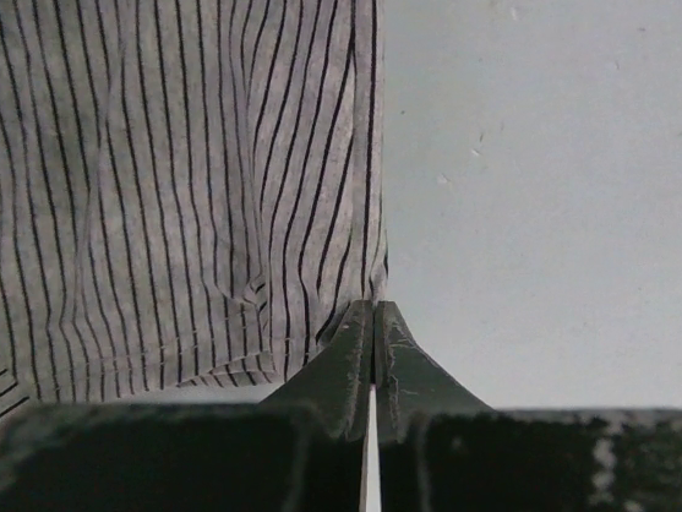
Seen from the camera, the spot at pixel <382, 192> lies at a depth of 173 mm.
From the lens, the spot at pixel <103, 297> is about 194 mm away.
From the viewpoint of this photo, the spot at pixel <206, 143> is 176 mm away.
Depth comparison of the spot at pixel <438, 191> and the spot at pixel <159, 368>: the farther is the spot at pixel <159, 368>.
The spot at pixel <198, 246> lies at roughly 187 mm from the camera.
